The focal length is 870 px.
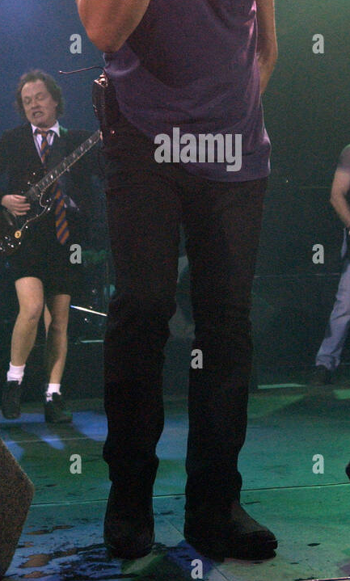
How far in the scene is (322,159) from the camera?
6942 mm

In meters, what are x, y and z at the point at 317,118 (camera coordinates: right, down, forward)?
(1.17, -1.41, 7.01)

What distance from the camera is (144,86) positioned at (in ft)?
6.82

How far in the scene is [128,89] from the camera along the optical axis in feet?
6.86

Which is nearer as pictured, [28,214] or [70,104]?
[28,214]

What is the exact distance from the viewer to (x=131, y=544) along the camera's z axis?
2.08 meters

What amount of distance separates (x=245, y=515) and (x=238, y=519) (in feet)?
0.10

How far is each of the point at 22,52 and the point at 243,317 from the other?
6152mm

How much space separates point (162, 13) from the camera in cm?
200

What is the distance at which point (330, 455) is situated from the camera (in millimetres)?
3404

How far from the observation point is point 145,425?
82.6 inches

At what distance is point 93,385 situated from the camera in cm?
569

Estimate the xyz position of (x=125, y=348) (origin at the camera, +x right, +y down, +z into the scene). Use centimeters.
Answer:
(-12, 13, 207)

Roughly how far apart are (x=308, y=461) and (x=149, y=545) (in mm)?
1329

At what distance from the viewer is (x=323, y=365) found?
5742 mm

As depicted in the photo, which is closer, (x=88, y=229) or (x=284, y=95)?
(x=88, y=229)

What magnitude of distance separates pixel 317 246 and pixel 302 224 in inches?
8.3

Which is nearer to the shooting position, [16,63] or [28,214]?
[28,214]

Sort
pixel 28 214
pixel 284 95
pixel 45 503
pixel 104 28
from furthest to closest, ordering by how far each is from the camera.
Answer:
1. pixel 284 95
2. pixel 28 214
3. pixel 45 503
4. pixel 104 28

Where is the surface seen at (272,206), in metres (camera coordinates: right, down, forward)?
(0.71, -0.61, 6.28)

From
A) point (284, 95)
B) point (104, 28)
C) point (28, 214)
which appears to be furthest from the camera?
point (284, 95)

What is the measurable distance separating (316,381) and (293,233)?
115cm

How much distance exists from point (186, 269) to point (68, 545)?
3.66 meters
